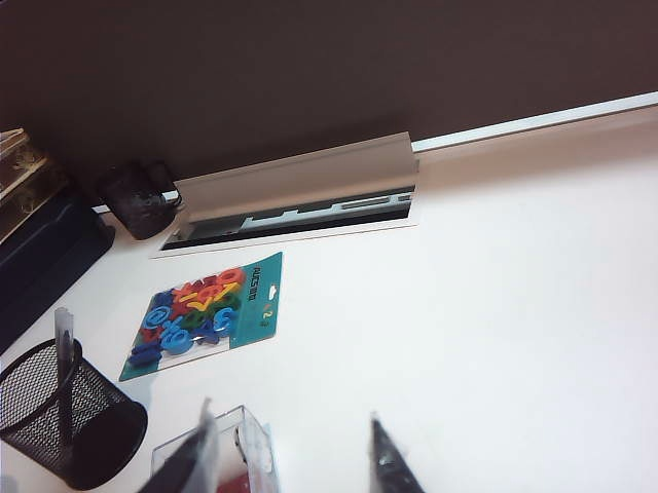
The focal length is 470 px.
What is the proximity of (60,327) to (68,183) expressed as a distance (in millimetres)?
492

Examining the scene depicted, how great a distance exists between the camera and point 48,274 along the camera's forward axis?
0.660m

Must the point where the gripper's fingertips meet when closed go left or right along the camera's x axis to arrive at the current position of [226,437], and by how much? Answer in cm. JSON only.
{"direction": "left", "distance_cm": 6.7}

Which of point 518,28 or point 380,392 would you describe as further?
point 518,28

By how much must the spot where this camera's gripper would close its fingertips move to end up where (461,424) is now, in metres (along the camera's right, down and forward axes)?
(0.094, 0.084, 0.220)

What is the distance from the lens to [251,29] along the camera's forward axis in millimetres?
544

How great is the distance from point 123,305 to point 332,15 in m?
0.429

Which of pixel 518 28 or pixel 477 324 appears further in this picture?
pixel 518 28

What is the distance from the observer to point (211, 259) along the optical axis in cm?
60.4

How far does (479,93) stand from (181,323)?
0.418 metres

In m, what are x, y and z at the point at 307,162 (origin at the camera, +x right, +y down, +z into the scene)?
(-0.036, -0.109, 0.616)

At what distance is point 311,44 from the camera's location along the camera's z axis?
54.1 centimetres

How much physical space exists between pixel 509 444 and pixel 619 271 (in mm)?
165

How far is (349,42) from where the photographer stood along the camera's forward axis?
0.528m

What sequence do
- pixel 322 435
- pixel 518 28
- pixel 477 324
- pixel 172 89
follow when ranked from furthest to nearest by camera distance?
pixel 172 89
pixel 518 28
pixel 477 324
pixel 322 435

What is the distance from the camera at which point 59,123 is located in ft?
2.353

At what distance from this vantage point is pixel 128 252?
71.1cm

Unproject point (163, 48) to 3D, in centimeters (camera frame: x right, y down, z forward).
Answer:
(-21.3, -24.5, 58.7)

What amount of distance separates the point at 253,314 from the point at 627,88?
46.0 cm

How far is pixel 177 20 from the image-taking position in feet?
1.826

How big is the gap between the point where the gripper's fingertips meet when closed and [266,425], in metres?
0.302

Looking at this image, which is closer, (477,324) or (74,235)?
(477,324)

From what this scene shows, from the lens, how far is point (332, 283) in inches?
18.79

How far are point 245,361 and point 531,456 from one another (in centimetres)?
25.5

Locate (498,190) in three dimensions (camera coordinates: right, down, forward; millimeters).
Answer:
(171, -57, 493)

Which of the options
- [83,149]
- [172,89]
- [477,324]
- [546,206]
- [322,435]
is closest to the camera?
[322,435]

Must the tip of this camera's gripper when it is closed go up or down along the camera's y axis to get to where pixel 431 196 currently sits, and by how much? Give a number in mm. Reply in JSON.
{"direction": "up", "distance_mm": 92}
